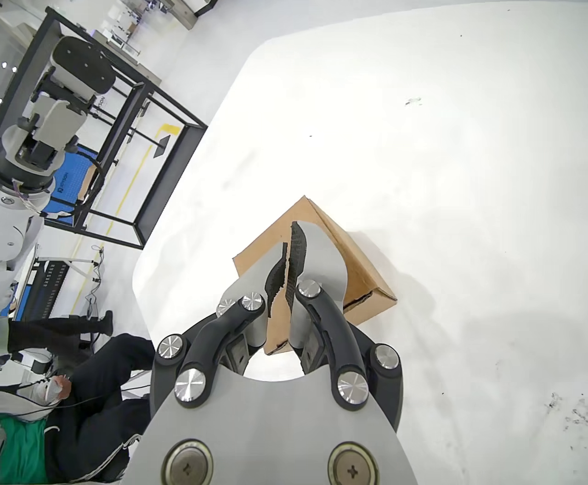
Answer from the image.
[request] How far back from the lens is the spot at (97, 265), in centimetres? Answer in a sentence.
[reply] From where the picture was taken, the spot at (97, 265) is about 266.1 cm away.
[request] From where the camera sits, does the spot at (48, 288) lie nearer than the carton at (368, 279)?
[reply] nope
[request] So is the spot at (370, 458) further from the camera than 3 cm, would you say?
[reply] yep
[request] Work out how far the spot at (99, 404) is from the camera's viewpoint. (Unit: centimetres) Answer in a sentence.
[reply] The spot at (99, 404) appears at a camera distance of 79.8 cm.
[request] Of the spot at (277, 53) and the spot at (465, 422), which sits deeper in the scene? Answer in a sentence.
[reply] In terms of distance to the camera, between the spot at (277, 53) and the spot at (465, 422) the larger belongs to the spot at (277, 53).
